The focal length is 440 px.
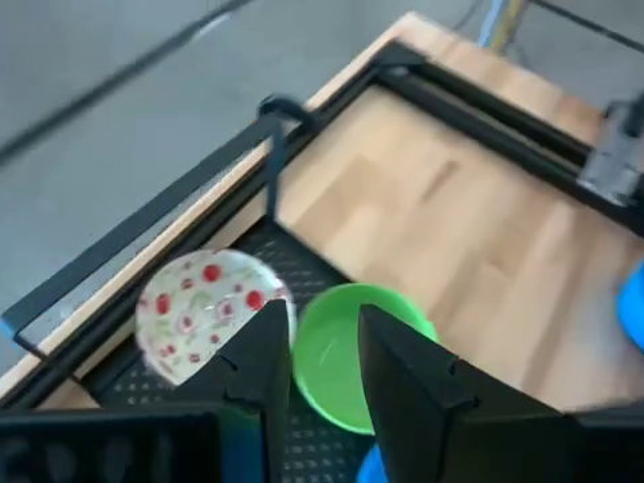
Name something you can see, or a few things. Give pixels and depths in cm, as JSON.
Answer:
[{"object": "floral bowl", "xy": [199, 311], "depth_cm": 37.7}, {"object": "green bowl", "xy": [342, 361], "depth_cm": 38.4}]

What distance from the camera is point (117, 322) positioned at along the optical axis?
1.212 ft

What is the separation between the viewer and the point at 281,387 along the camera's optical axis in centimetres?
7.3

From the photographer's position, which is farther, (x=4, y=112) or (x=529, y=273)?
(x=4, y=112)

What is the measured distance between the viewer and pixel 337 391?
37.1 centimetres

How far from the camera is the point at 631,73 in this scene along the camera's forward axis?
2182mm

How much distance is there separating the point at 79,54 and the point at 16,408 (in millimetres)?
1878

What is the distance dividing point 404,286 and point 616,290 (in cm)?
23.0

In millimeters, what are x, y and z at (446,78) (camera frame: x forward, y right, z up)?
(593, 164, 217)

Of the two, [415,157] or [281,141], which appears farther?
[415,157]

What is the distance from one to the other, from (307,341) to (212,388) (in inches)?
12.85

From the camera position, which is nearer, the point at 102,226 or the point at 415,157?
the point at 415,157

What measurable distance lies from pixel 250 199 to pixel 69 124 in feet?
4.782

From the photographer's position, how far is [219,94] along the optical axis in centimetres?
173.5

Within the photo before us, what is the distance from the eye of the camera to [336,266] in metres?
0.434

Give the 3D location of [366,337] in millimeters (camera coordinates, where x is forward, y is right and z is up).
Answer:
(95, 10, -21)

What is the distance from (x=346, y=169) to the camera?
507 millimetres

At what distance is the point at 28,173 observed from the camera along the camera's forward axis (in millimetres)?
1414
